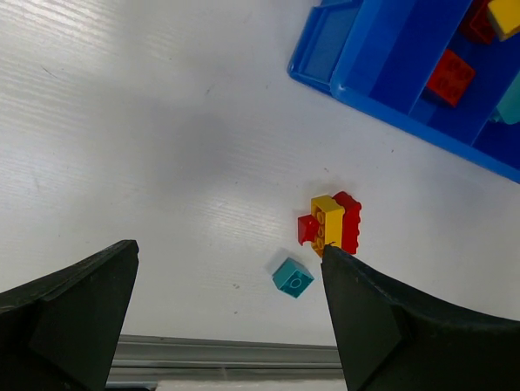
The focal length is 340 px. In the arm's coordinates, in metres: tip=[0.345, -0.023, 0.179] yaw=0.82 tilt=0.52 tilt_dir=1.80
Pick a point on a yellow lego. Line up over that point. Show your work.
Yellow lego: at (327, 211)
Spot straight below the gripper: (175, 148)
Offset right in the image ≈ 0.139 m
Offset up in the image ≈ -0.066 m
Image right, in the arm's axes = (cos(yaw), sin(yaw)) = (cos(0.82), sin(0.82)) = (0.682, 0.731)
Image up, in the arm's axes = (-sin(yaw), cos(yaw)) = (-0.731, 0.682)
Move = offset right * image right + offset up * image up = 0.139 * (0.682, 0.731) + (-0.066) * (-0.731, 0.682) = (0.143, 0.057) m
Goal = tip + move = (0.345, -0.023) + (0.143, 0.057) = (0.488, 0.034) m
Length of the move = sqrt(0.143^2 + 0.057^2) = 0.154 m
Lined up before the move (within 0.02 m)? 0.154 >= 0.02, so no
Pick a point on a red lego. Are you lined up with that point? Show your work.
Red lego: at (449, 82)
Spot straight below the gripper: (175, 148)
Offset right in the image ≈ 0.226 m
Offset up in the image ≈ 0.054 m
Image right, in the arm's axes = (cos(yaw), sin(yaw)) = (cos(0.82), sin(0.82)) = (0.682, 0.731)
Image up, in the arm's axes = (-sin(yaw), cos(yaw)) = (-0.731, 0.682)
Move = offset right * image right + offset up * image up = 0.226 * (0.682, 0.731) + 0.054 * (-0.731, 0.682) = (0.115, 0.202) m
Goal = tip + move = (0.345, -0.023) + (0.115, 0.202) = (0.460, 0.179) m
Length of the move = sqrt(0.115^2 + 0.202^2) = 0.232 m
Lined up (within 0.02 m)? 0.232 >= 0.02, so no
